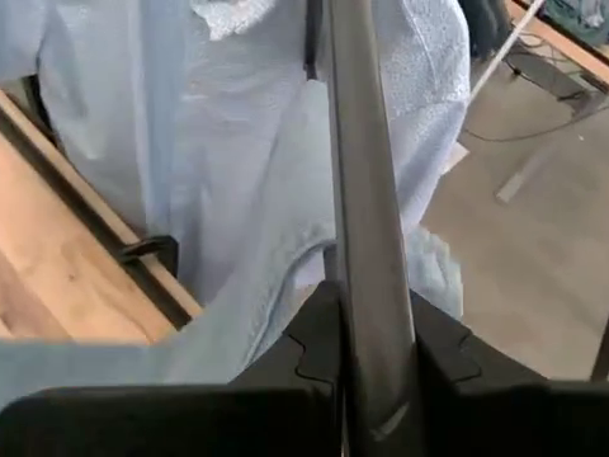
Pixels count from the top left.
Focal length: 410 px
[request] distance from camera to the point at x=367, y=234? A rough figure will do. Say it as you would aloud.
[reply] Eight centimetres
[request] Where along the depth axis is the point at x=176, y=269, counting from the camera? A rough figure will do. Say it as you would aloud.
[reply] Fifty-nine centimetres
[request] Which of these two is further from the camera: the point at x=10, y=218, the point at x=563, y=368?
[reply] The point at x=563, y=368
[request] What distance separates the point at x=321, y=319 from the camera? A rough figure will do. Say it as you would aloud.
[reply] Eight centimetres
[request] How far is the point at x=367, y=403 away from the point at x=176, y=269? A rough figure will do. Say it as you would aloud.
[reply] Fifty-five centimetres
